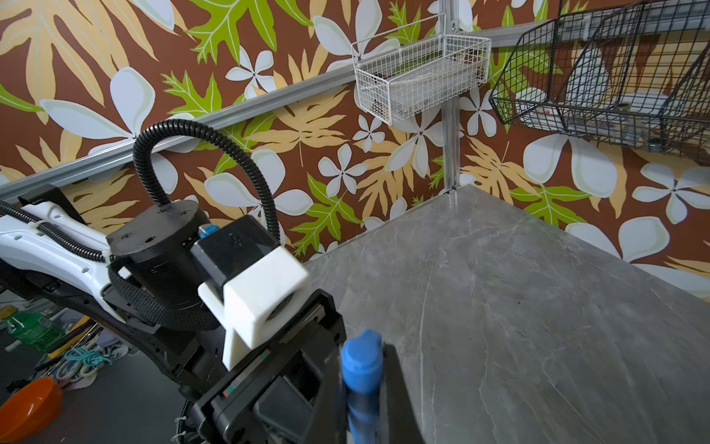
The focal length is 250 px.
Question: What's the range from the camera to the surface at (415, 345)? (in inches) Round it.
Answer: 19 inches

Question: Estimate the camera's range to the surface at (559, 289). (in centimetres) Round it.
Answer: 48 centimetres

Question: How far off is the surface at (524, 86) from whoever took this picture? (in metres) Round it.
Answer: 0.53 metres

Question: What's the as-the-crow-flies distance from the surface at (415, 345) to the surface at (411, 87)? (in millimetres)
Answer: 486 millimetres

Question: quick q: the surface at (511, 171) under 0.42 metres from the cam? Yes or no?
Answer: no

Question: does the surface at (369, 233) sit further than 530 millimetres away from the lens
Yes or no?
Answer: yes

